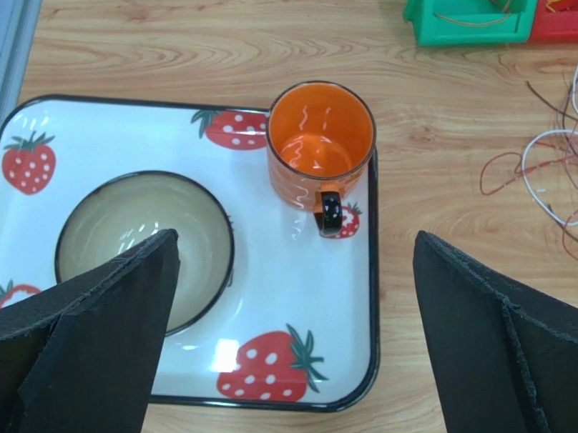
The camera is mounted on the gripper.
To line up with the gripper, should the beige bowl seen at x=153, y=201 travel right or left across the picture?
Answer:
right
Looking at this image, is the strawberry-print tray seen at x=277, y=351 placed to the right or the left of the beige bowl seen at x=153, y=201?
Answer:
right
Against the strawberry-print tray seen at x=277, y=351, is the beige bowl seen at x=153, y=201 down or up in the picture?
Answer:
up
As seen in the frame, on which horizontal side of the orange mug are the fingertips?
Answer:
left
